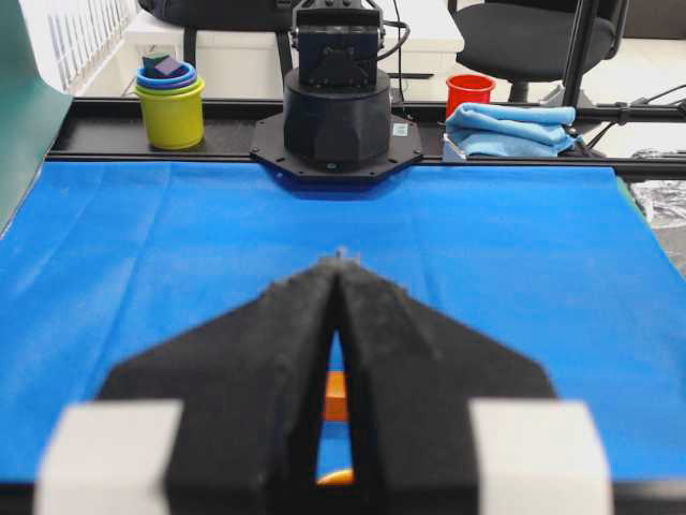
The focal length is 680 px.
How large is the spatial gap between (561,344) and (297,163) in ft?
1.296

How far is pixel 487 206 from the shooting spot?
0.792 m

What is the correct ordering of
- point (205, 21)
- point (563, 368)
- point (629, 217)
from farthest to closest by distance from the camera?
point (205, 21), point (629, 217), point (563, 368)

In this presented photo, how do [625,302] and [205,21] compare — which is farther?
[205,21]

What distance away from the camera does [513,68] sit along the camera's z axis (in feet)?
5.780

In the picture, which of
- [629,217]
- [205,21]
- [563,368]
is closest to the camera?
[563,368]

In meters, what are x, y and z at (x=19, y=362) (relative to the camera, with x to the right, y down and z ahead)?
(-0.252, 0.088, 0.551)

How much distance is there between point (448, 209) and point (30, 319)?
453 millimetres

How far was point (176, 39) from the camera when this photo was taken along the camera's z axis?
169.0cm

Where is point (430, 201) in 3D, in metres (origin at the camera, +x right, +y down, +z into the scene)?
(0.117, -0.061, 0.801)

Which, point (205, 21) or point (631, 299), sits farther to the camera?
point (205, 21)

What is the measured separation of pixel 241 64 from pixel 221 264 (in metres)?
1.234

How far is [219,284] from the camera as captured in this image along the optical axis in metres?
0.647

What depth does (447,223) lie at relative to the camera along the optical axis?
755 mm

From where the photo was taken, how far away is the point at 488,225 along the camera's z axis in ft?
2.473

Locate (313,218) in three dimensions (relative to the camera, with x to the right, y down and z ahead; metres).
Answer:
(-0.019, -0.039, 0.762)

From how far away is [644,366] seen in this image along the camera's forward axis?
0.558 m

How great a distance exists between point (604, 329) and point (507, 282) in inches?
3.92

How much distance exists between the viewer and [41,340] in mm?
574

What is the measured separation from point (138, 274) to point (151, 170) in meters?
0.241

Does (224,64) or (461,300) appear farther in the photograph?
(224,64)

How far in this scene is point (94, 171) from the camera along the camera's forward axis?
859mm

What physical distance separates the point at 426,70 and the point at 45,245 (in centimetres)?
124.7
